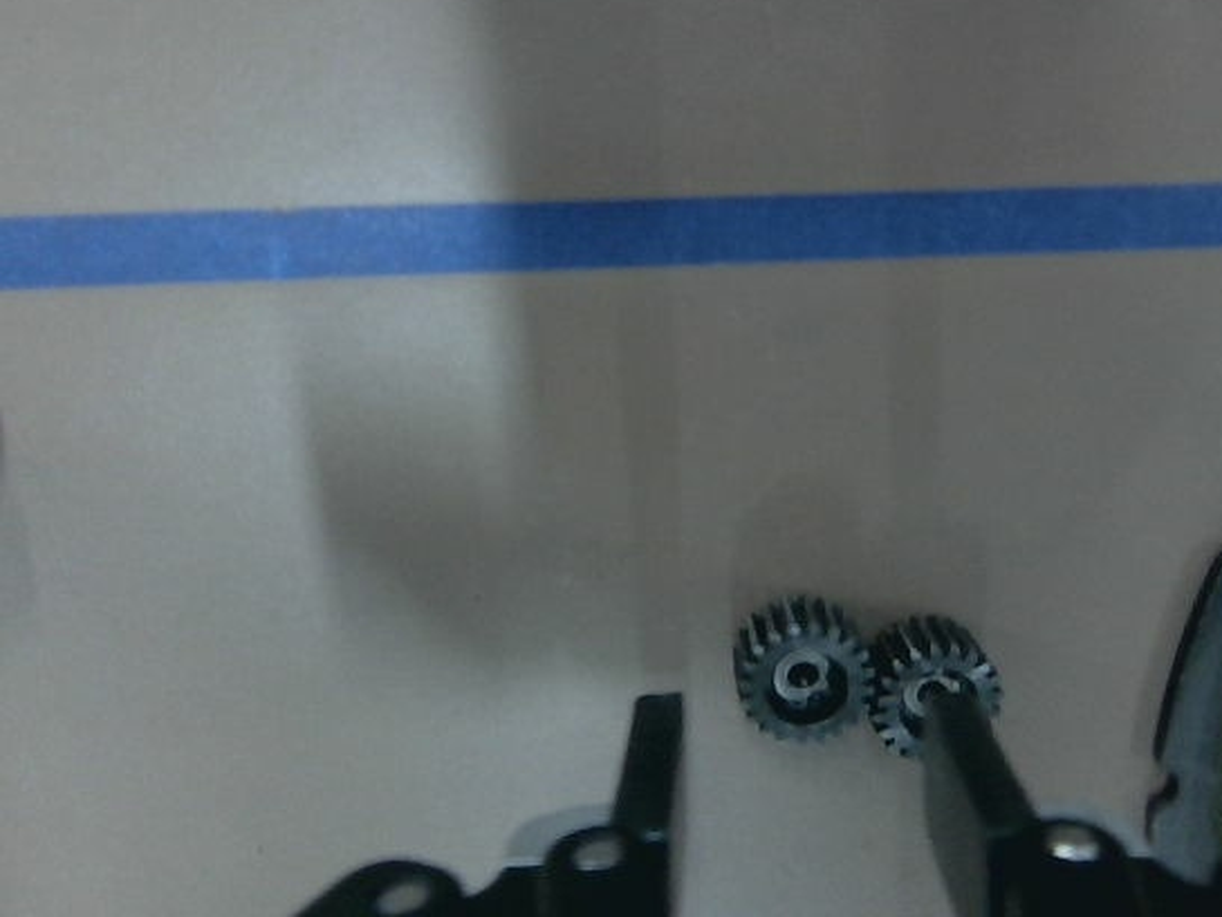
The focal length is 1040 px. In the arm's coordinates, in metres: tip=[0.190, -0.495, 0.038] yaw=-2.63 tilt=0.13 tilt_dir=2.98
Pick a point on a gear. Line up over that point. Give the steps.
Gear: at (799, 658)
Spot straight below the gripper: (782, 686)
Gap right in the image ≈ 0.003 m
Gap up in the image ≈ 0.005 m
Image right, in the arm's axes = (cos(yaw), sin(yaw)) = (cos(-2.63), sin(-2.63)) = (-0.872, -0.490)
Image up, in the arm's axes = (-sin(yaw), cos(yaw)) = (0.490, -0.872)
Move = gap right × image right + gap up × image up = 0.003 × (-0.872, -0.490) + 0.005 × (0.490, -0.872) = (0.000, -0.006) m
New position = tip + move = (0.190, -0.495) + (0.000, -0.006) = (0.190, -0.501) m
Length of the move = √(0.000² + (-0.006)²) = 0.006 m
Lined up to begin with (within 0.02 m)? 0.006 < 0.02, so yes
